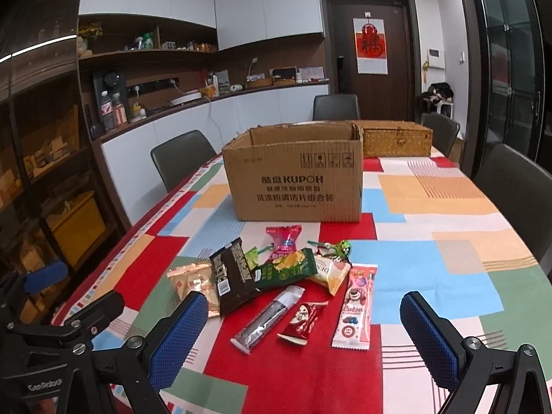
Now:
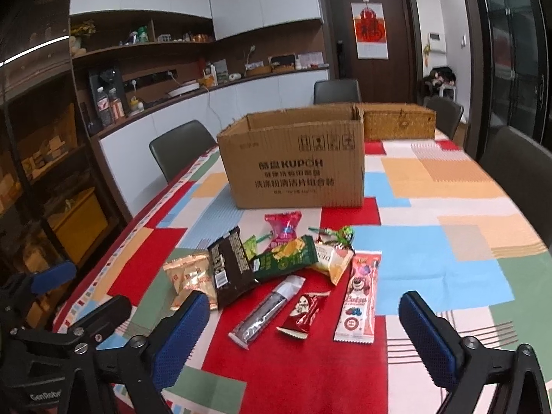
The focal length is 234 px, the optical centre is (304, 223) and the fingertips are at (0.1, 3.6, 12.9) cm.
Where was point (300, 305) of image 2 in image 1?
[300, 313]
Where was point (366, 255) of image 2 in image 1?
[362, 268]
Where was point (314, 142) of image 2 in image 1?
[315, 160]
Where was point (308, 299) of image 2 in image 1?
[308, 307]
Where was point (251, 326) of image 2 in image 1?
[252, 332]
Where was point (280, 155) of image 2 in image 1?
[283, 170]
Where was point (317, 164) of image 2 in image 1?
[318, 180]
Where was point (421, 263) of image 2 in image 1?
[414, 276]
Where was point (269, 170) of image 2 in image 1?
[271, 184]
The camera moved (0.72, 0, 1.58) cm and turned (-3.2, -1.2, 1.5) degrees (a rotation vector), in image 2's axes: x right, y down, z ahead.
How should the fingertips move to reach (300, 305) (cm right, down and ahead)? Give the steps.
In image 1: (300, 313)
Lens distortion: small
Without the rotation = (300, 313) rotated by (3.2, 1.2, -1.5) degrees = (307, 298)
Disparity in x = 307 - 300 = 7 px, too small to triangulate
Estimated depth: about 23.1 cm
Right of the camera: about -0.4 cm
Down from the camera: about 8.5 cm
Offset = (right, down, depth) - fingertips = (-0.4, 8.5, 23.1) - (0.1, 3.6, 12.9) = (-0.5, 4.9, 10.2) cm
Between the fingers? no
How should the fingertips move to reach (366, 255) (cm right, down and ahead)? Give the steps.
In image 1: (362, 268)
Lens distortion: small
Without the rotation = (362, 268) rotated by (3.2, 1.2, -1.5) degrees = (368, 253)
Disparity in x = 368 - 366 = 2 px, too small to triangulate
Estimated depth: about 28.9 cm
Right of the camera: about 7.9 cm
Down from the camera: about 4.2 cm
Offset = (right, down, depth) - fingertips = (7.9, 4.2, 28.9) - (0.1, 3.6, 12.9) = (7.8, 0.6, 16.0) cm
Between the fingers? no
